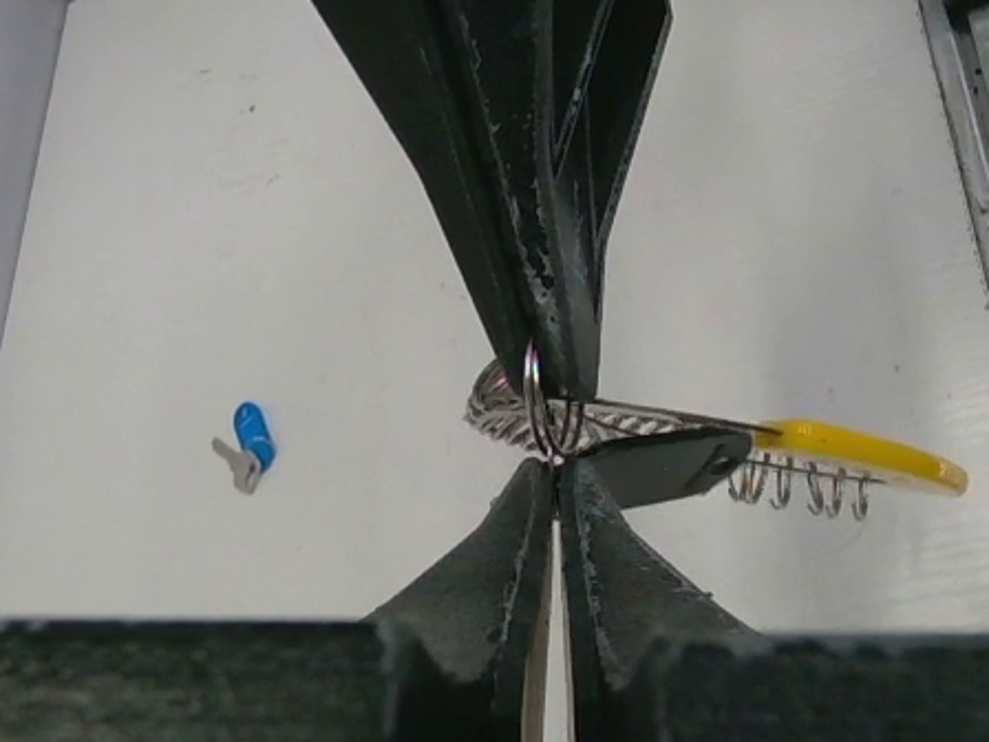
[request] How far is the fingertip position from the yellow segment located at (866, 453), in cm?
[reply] From the fingertips, the distance to the yellow segment located at (866, 453) comes to 5.5cm.
